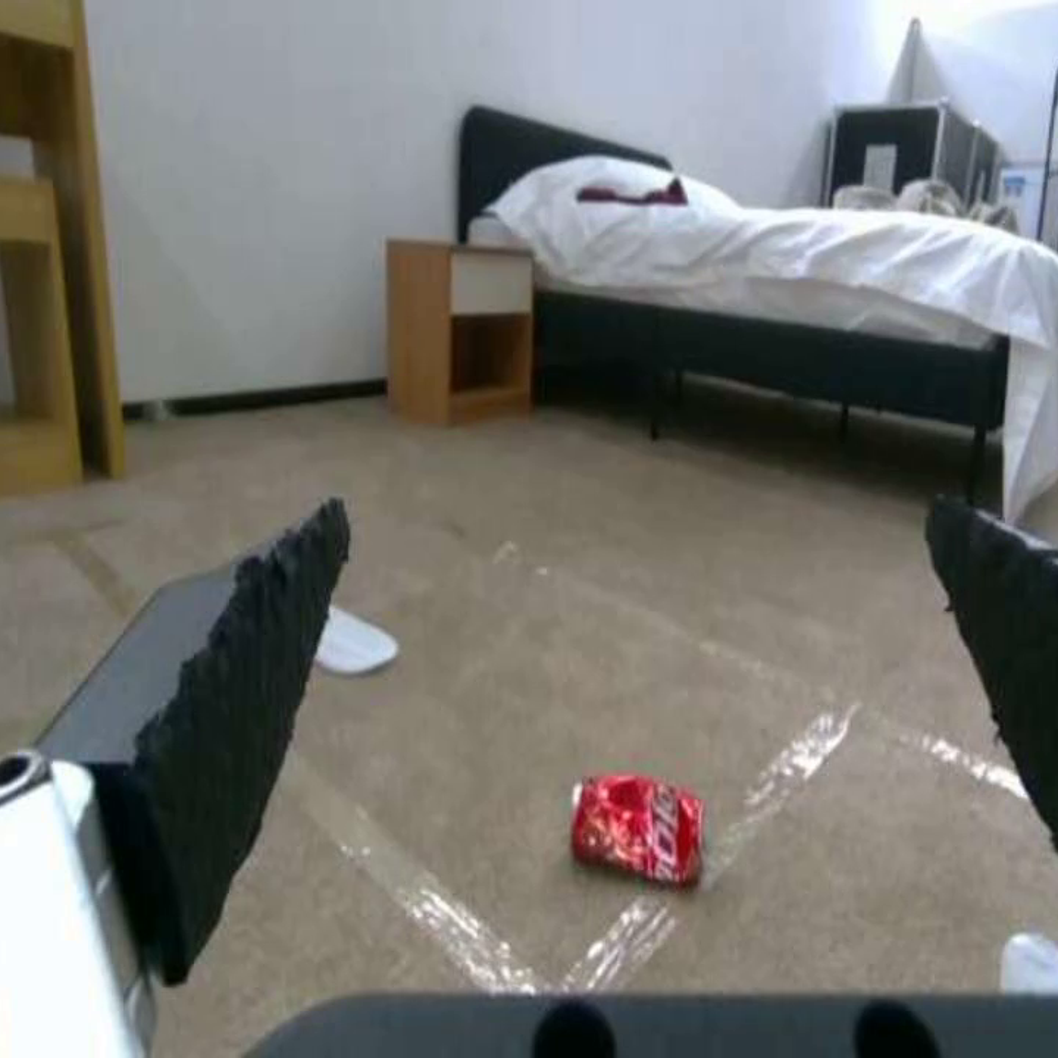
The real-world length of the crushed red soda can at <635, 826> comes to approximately 130 millimetres.
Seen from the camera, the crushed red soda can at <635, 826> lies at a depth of 711 millimetres.
